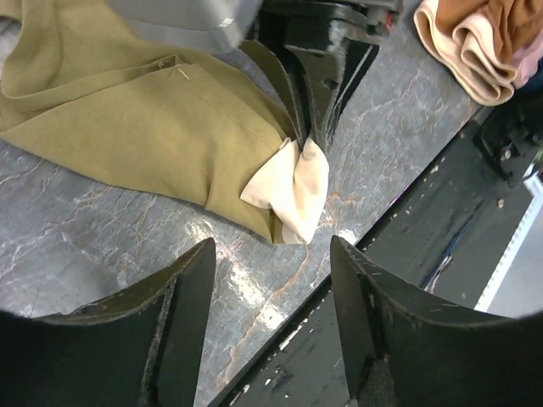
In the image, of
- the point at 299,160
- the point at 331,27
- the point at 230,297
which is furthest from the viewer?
the point at 299,160

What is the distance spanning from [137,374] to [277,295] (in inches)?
6.13

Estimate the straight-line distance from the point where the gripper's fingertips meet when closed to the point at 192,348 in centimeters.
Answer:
5.6

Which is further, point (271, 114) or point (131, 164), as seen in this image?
point (271, 114)

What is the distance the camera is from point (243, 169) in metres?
0.21

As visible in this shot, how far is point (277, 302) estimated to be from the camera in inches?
8.51

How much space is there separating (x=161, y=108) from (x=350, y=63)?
0.11 meters

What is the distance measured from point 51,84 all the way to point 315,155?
0.16 meters

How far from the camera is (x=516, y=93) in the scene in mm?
369

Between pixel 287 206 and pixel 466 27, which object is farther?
pixel 466 27

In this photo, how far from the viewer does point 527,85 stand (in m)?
0.36

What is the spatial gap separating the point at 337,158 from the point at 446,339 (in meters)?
0.22

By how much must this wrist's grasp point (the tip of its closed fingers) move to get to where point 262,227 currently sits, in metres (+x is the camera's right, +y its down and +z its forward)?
(-0.007, -0.004, 0.063)

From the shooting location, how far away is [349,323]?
11.0 cm

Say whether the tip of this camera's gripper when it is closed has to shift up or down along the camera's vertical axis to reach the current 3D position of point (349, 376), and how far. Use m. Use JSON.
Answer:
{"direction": "down", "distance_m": 0.039}

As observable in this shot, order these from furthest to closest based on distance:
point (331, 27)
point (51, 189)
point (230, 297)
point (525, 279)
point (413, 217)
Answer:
point (525, 279)
point (413, 217)
point (230, 297)
point (51, 189)
point (331, 27)

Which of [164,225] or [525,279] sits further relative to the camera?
[525,279]

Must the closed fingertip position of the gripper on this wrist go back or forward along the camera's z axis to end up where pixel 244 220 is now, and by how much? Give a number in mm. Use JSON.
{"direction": "forward", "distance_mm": 58}

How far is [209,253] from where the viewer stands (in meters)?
0.14

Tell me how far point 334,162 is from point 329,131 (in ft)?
0.15

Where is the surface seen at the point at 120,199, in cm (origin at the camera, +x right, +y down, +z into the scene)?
(-8.8, -0.3, 18.7)

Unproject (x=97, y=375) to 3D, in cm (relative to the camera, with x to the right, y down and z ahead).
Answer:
(-3.1, 2.9, 5.6)

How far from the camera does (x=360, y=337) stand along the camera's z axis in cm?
9.8

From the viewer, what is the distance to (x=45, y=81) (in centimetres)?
18.2

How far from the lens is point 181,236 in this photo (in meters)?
0.20

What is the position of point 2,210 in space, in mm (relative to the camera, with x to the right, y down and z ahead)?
(-136, 3, 163)

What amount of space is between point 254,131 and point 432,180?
181mm
